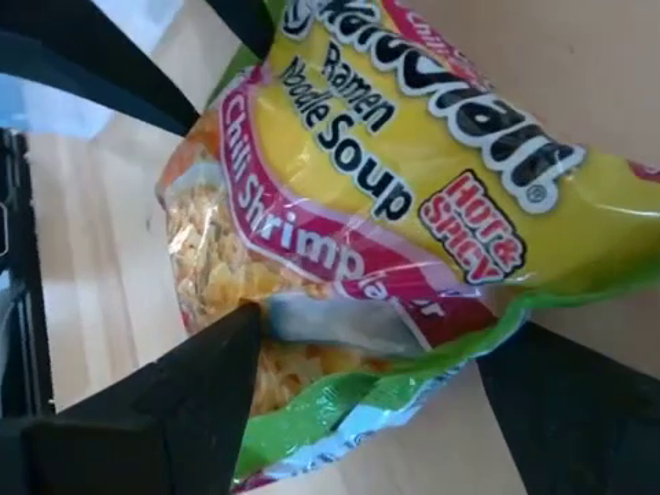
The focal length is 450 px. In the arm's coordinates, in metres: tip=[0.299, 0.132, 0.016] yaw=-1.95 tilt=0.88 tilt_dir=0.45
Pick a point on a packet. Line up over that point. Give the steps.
Packet: pixel (384, 206)
Spot straight below the gripper: (369, 322)
Error right in the picture ≈ 0.021 m
Error up in the picture ≈ 0.020 m
Picture right, in the arm's axes = (cos(yaw), sin(yaw)) = (cos(-1.95), sin(-1.95)) = (-0.370, -0.929)
Picture up, in the arm's axes = (-sin(yaw), cos(yaw)) = (0.929, -0.370)
Move = error right × picture right + error up × picture up = 0.021 × (-0.370, -0.929) + 0.020 × (0.929, -0.370) = (0.011, -0.027) m
Target = tip + move = (0.299, 0.132) + (0.011, -0.027) = (0.310, 0.105) m
Distance to move = √(0.011² + (-0.027)²) = 0.029 m
Lined up already (within 0.02 m)? 0.029 ≥ 0.02, so no
